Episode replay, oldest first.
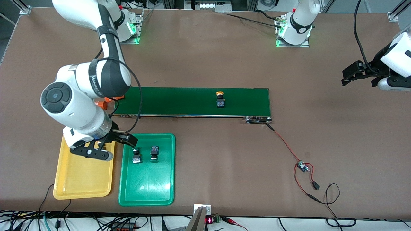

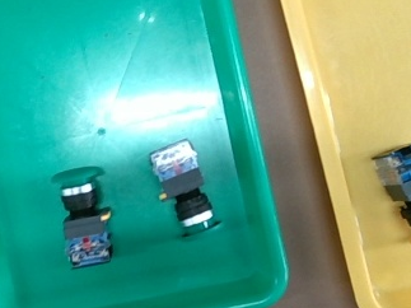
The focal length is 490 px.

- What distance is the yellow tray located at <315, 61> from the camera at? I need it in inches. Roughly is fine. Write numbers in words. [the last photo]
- sixteen inches
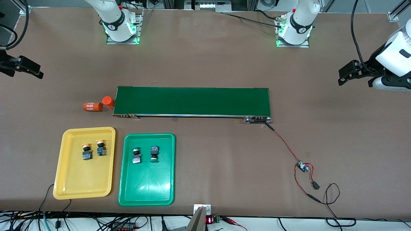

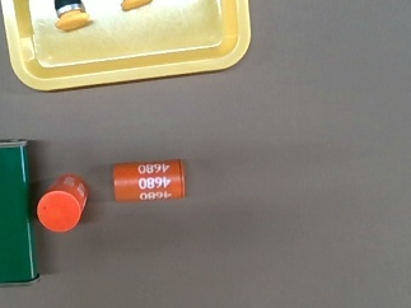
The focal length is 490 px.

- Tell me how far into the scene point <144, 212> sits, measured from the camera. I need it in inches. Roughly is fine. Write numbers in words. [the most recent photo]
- twenty-three inches
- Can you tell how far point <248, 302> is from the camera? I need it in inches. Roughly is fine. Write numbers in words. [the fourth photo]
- twenty-five inches
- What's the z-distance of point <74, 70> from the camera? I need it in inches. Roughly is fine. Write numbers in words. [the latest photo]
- twenty-one inches
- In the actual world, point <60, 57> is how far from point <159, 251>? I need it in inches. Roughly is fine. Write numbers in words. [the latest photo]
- ten inches
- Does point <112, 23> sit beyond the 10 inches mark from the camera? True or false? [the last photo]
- true
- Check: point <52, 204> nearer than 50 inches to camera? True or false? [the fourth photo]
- true
